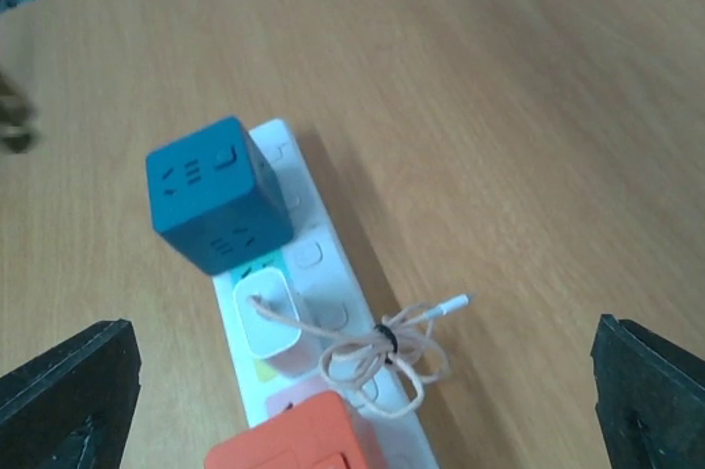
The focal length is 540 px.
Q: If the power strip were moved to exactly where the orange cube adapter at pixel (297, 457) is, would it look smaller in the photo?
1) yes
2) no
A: 2)
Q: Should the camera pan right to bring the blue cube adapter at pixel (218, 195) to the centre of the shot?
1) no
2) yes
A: 1)
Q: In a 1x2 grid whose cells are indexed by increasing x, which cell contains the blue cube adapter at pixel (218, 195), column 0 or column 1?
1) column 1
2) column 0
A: 2)
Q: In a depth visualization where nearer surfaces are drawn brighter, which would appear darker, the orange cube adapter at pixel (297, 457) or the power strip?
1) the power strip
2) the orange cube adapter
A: 1)
